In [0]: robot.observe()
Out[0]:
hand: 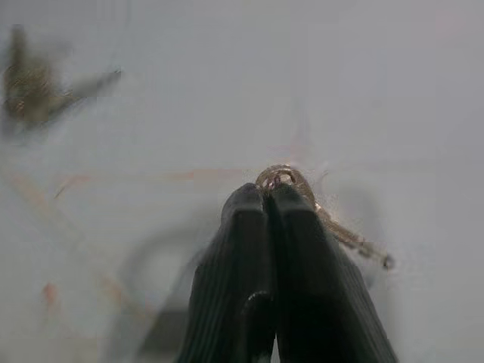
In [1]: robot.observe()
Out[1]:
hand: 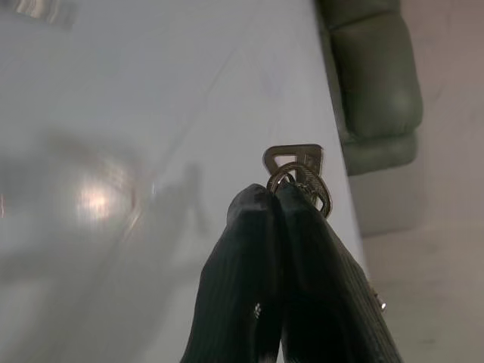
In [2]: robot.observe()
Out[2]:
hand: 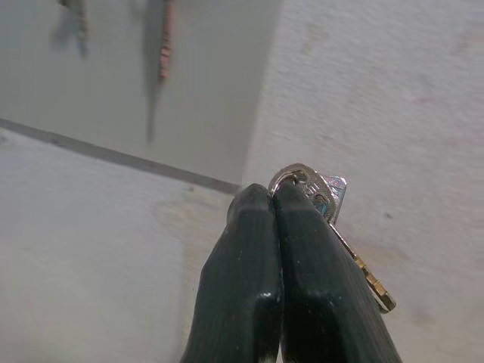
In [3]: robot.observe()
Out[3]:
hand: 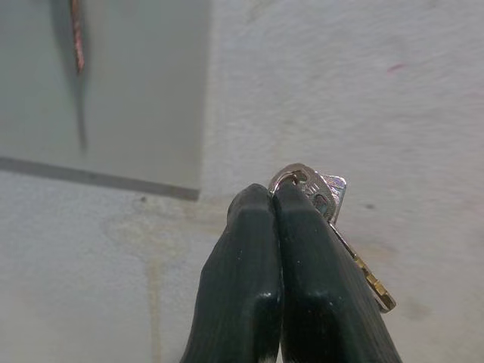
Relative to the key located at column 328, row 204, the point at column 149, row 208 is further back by 2.8 inches.
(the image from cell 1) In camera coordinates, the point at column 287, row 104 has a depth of 18.0 inches.
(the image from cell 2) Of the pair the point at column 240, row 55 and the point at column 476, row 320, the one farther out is the point at column 476, row 320.
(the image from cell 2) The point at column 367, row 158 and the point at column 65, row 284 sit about 11.7 inches from each other.
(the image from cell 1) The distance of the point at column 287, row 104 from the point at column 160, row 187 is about 11.9 inches.
